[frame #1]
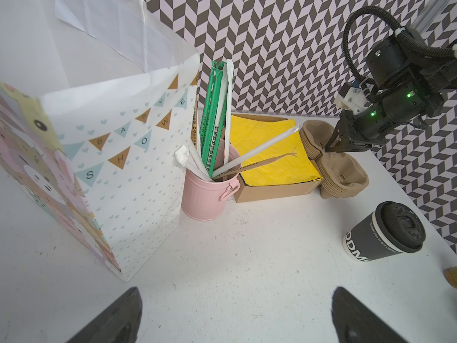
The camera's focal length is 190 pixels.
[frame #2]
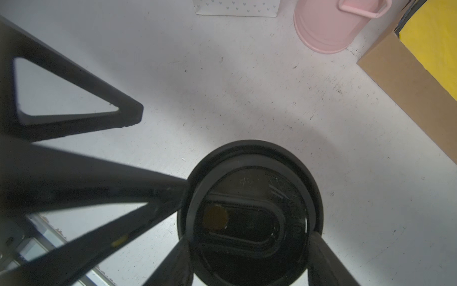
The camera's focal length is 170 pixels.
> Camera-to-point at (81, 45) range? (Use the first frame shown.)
23.2 cm
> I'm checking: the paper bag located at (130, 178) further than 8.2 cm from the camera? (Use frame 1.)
yes
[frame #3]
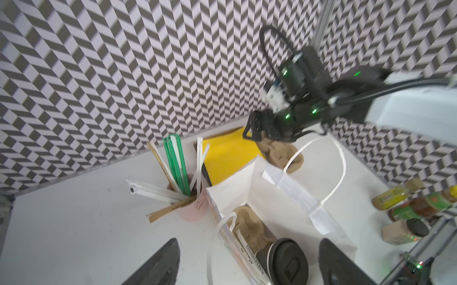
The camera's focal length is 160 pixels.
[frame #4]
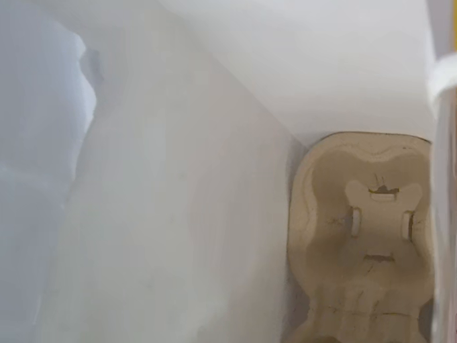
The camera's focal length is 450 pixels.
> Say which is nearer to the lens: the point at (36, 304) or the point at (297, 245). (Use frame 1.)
the point at (36, 304)
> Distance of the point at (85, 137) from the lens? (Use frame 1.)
10.6 cm
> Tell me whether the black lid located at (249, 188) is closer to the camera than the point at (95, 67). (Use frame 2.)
yes
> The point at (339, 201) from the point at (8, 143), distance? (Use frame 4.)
17.1 cm
